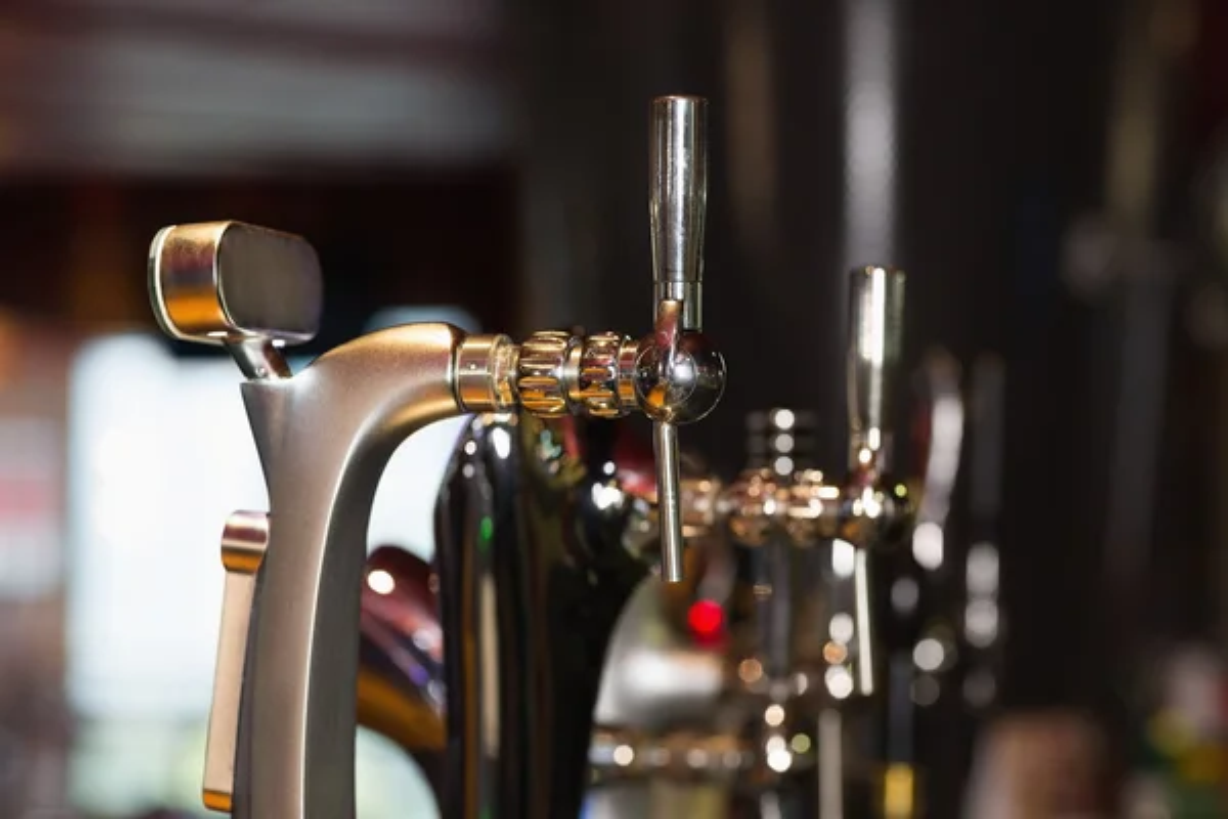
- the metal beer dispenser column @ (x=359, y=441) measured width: 0.276 meters
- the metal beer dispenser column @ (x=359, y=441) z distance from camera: 1.132 meters
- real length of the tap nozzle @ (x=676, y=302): 0.207 meters
